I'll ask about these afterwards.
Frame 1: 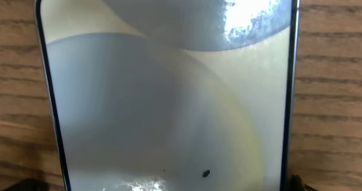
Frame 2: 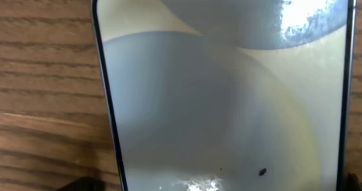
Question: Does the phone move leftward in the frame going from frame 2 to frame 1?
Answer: yes

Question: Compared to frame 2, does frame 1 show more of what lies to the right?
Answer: yes

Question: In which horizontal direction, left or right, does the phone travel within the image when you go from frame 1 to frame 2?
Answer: right

